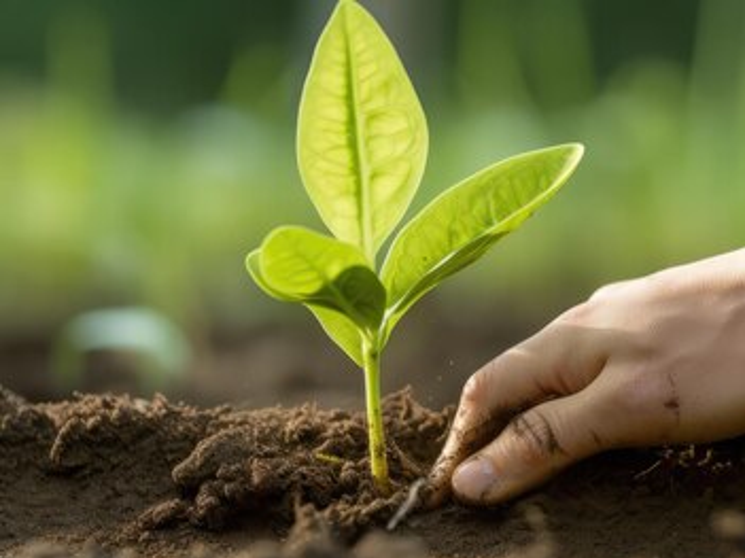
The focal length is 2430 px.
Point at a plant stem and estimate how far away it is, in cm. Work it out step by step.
Location: (374, 421)
Endpoints: (368, 340), (380, 493)
Apparent size = √((380 - 368)² + (493 - 340)²) = 153 px
True size ≈ 5.4 cm
Depth = focal length × true size / apparent size = 2430 × 5.4 / 153 = 85.8 cm
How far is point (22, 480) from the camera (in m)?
0.895
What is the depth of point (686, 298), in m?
0.840
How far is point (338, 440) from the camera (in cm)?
89.4
